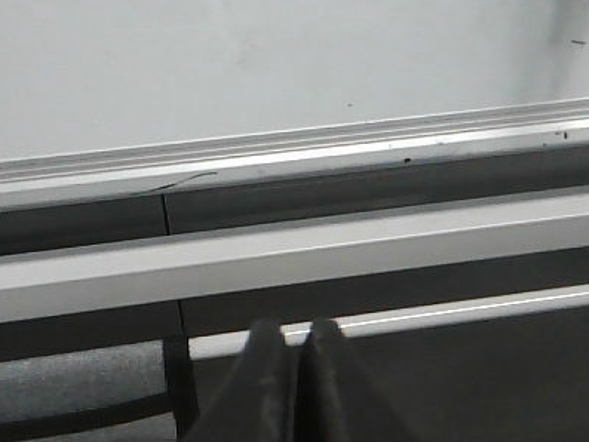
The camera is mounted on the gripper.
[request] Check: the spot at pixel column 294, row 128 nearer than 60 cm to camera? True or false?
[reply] true
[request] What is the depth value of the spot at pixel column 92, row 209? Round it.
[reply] approximately 28 cm
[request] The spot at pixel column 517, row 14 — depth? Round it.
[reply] approximately 25 cm
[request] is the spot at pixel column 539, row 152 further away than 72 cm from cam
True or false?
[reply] false
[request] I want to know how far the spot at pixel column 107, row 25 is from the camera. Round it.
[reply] approximately 23 cm
